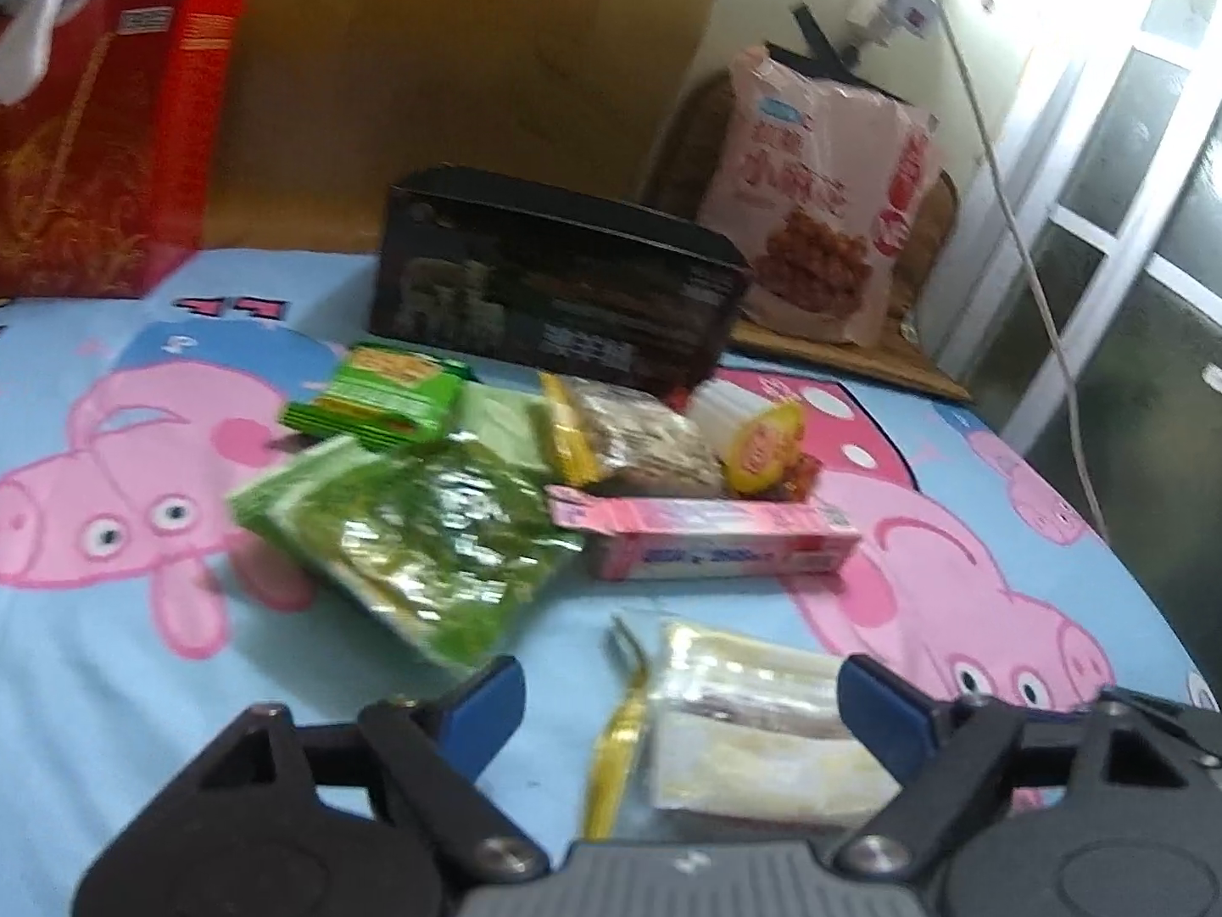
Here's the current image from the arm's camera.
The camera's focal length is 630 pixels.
[request] In this image, which is closer: the large pink snack bag or the black box @ (558, 285)?
[reply] The black box
[request] In this image, which is closer: the yellow jelly cup or the pink box @ (719, 531)?
[reply] The pink box
[request] Range to the nut bar? Round it.
[reply] About 24 cm
[request] Between the pink box @ (719, 531) and the large pink snack bag @ (829, 192), what's the distance? Round it.
[reply] About 38 cm
[request] How wide does the pink box @ (719, 531) measure? Round it.
[reply] About 3 cm
